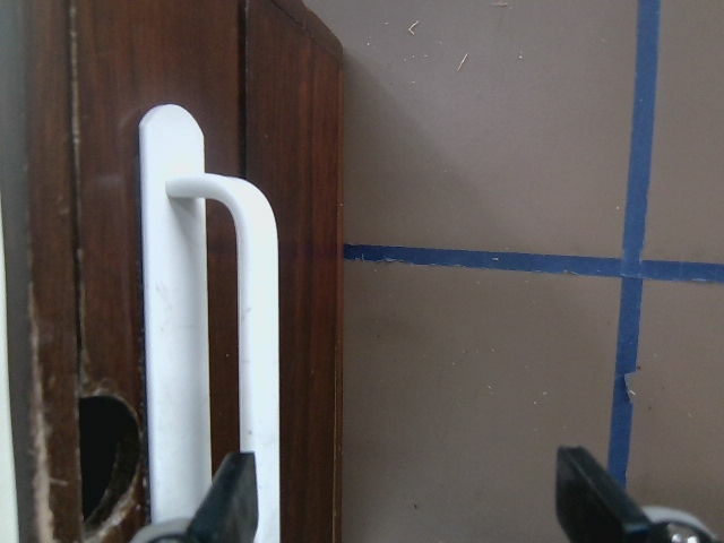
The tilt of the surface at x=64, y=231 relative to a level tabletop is 87°.
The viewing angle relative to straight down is 20°.
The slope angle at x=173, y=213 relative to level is 84°.
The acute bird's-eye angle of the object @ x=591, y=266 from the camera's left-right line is 2°.
